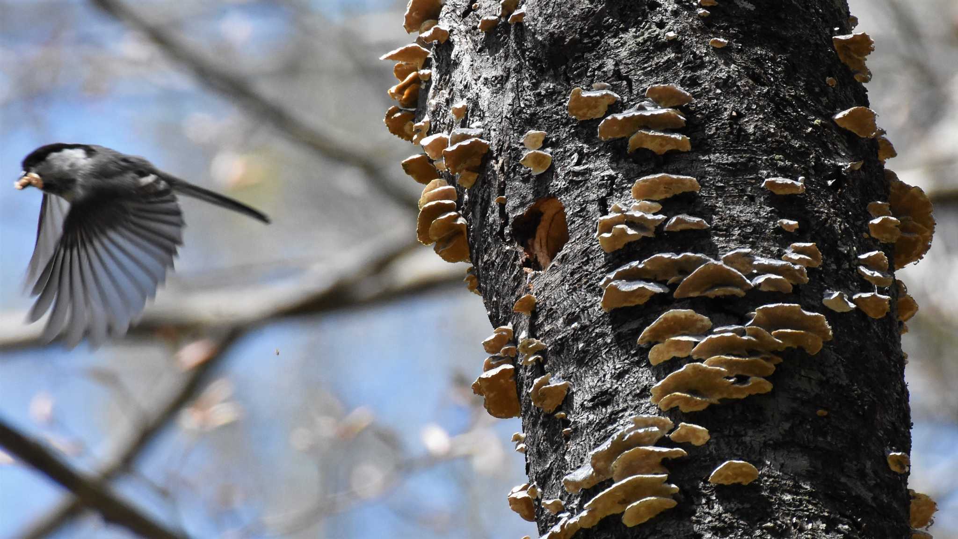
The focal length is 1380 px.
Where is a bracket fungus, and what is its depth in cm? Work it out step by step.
Location: (703, 388)
Edge pixels: (651, 391), (770, 382)
Span in the image = √((770 - 651)² + (391 - 382)²) = 119 px
Physical span ≈ 4.4 cm
Depth = focal length · physical span / span in the image = 1380 · 4.4 / 119 = 51.0 cm
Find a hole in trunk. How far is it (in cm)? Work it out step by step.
Location: (541, 231)
Edge pixels: (533, 268), (549, 197)
Span in the image = √((549 - 533)² + (268 - 197)²) = 73 px
Physical span ≈ 3.0 cm
Depth = focal length · physical span / span in the image = 1380 · 3.0 / 73 = 56.7 cm
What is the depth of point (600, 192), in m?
0.54
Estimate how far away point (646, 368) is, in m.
0.52
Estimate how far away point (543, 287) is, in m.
0.55
